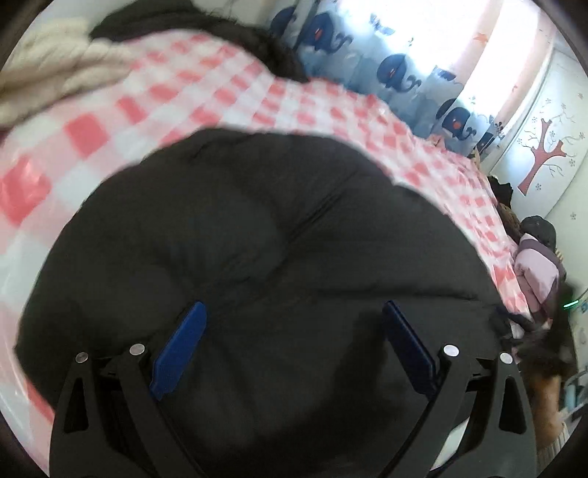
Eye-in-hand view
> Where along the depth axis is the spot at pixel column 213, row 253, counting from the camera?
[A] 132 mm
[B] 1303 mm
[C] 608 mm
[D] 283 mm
A
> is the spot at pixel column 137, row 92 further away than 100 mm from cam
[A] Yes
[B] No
A
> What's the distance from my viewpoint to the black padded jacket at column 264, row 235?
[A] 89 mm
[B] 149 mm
B
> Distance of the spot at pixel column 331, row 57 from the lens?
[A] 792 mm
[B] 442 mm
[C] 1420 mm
A
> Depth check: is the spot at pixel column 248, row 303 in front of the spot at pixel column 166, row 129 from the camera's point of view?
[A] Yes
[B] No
A
